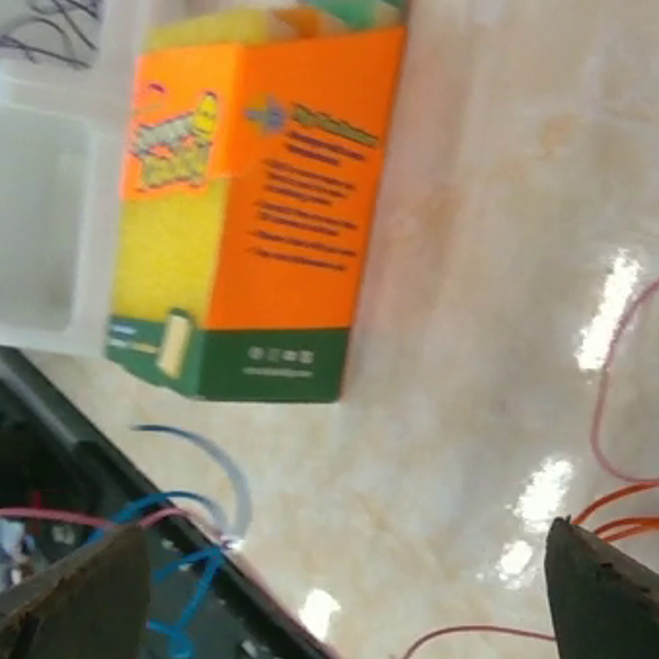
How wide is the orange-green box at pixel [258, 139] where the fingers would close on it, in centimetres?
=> Probably around 9.3 cm.
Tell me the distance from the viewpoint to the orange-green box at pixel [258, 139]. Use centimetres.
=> It's about 24.4 cm away.
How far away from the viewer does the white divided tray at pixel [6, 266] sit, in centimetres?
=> About 47.9 cm from the camera.
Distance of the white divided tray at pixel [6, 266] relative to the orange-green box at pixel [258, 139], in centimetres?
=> Looks like 30.4 cm.
